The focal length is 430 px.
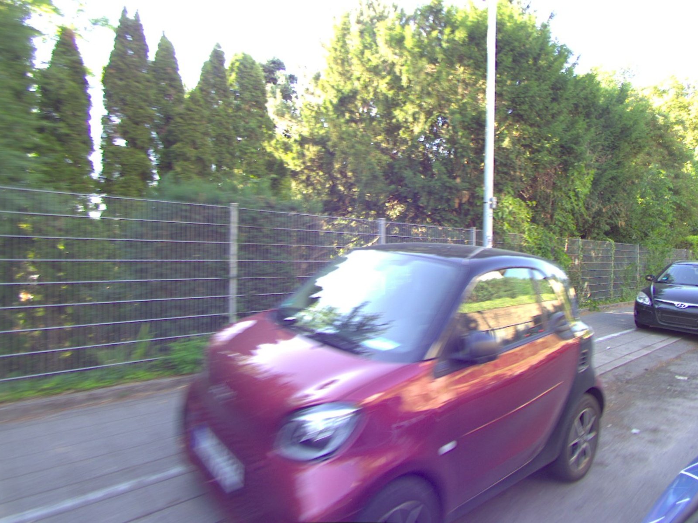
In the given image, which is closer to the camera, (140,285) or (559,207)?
(140,285)

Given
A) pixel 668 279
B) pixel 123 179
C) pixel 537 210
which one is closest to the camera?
pixel 123 179

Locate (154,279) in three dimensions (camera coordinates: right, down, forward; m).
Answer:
(-2.15, 0.19, 4.79)

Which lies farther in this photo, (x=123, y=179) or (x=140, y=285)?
(x=123, y=179)

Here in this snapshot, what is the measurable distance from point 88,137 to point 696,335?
1207 cm

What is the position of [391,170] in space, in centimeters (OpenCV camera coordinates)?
(93, -196, 963)

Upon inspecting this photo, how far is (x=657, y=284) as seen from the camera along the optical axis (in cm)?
902

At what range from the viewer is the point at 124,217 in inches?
169

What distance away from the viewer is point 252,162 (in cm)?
1062

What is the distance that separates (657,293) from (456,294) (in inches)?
276

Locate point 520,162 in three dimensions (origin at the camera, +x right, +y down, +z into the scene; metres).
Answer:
(3.59, -1.99, 9.06)

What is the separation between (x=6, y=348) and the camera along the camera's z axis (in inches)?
294

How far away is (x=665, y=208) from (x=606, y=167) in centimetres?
794

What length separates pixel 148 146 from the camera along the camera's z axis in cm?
869

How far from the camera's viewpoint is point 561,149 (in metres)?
9.97

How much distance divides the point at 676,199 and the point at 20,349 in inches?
897

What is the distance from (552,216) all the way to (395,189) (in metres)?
4.18

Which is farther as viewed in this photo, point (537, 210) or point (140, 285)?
point (537, 210)

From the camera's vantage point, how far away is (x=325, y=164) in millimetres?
10233

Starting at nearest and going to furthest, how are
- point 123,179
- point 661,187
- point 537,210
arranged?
point 123,179 → point 537,210 → point 661,187

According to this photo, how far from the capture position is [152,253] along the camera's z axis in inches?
192

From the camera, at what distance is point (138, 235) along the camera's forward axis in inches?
194

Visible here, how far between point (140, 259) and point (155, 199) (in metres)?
0.91
